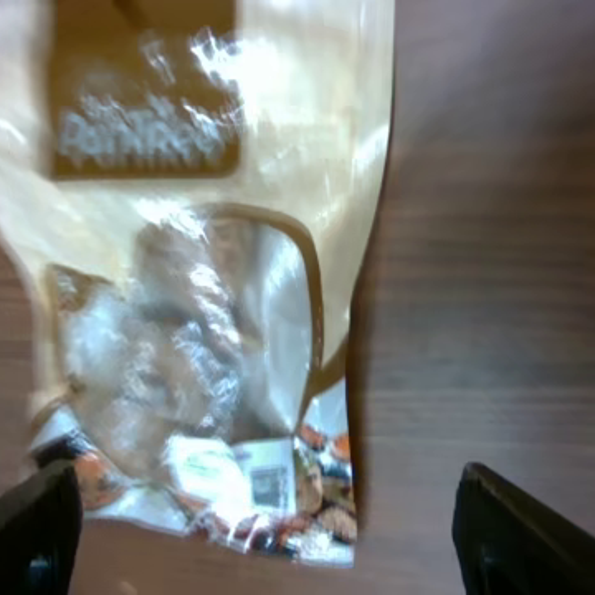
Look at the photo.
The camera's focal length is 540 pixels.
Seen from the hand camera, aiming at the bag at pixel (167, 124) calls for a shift up.
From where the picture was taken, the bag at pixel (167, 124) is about 16.7 cm away.
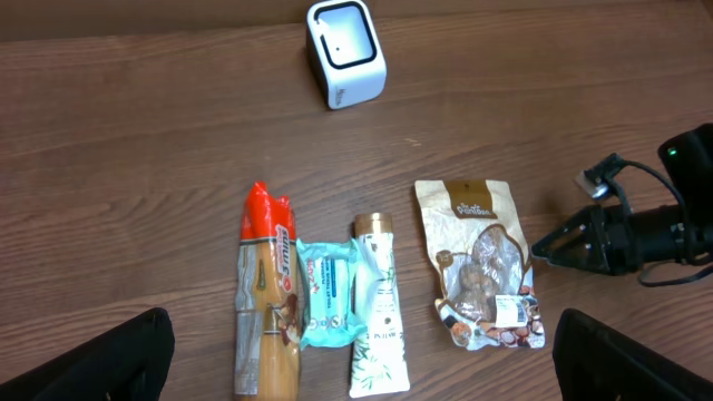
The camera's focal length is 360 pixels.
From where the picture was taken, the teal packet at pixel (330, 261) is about 43.7 cm away.
